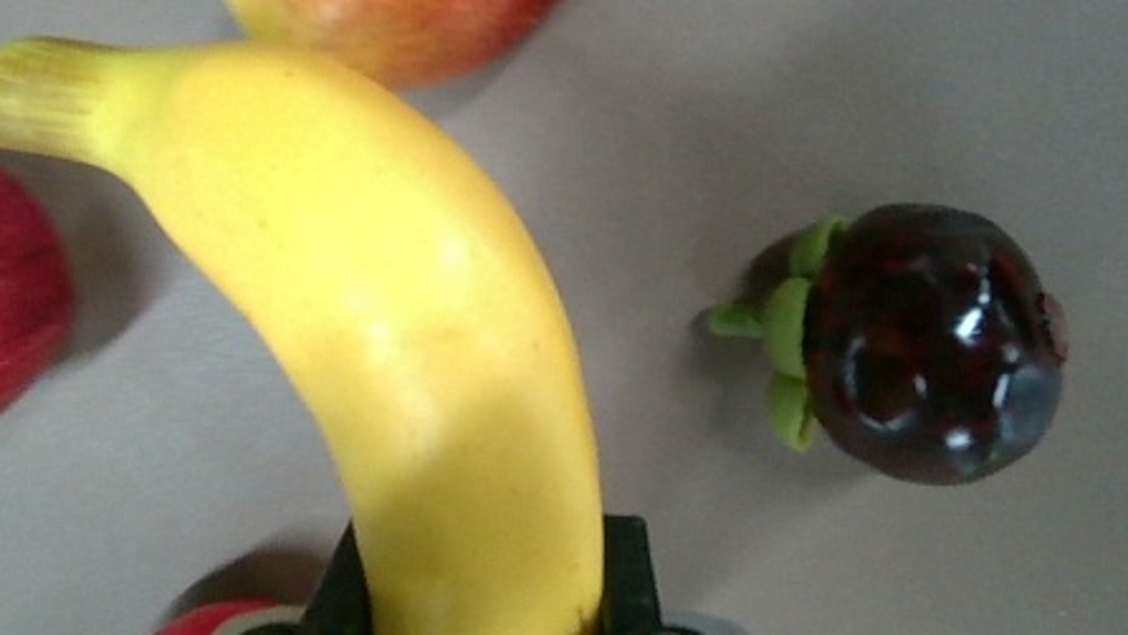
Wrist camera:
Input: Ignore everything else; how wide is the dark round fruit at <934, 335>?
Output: around 5.2 centimetres
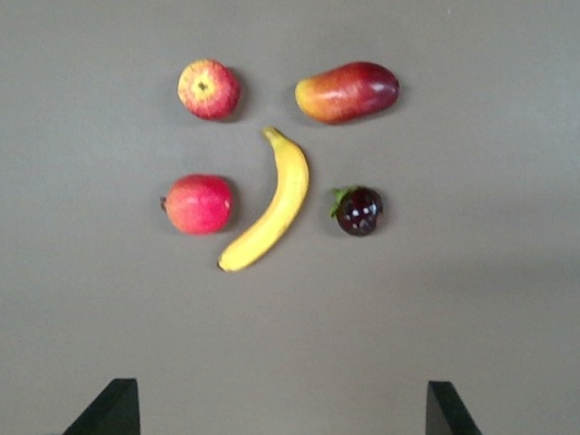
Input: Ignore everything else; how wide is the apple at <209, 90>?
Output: around 6.9 centimetres
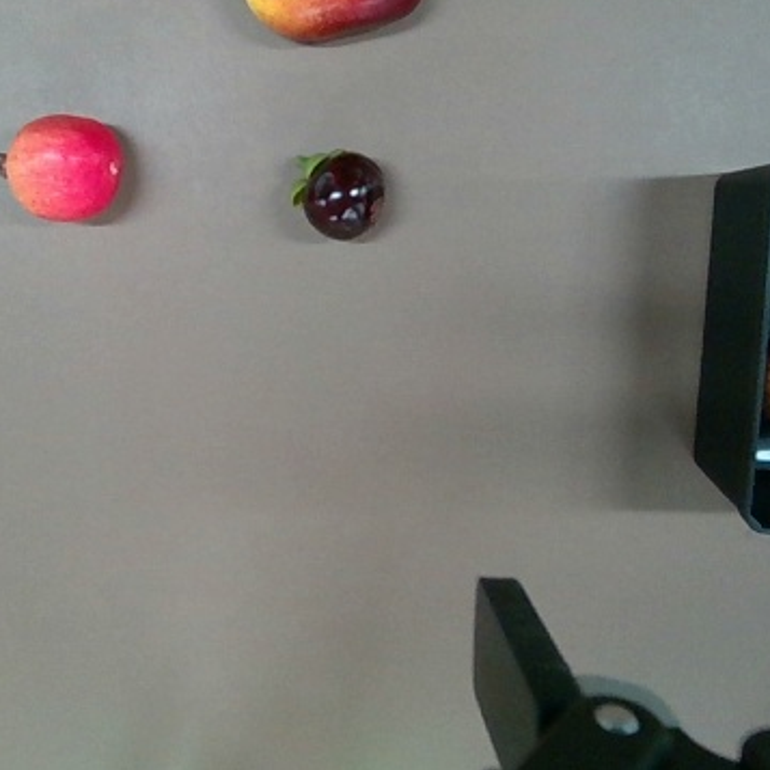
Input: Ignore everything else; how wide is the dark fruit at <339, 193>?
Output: around 6.3 centimetres
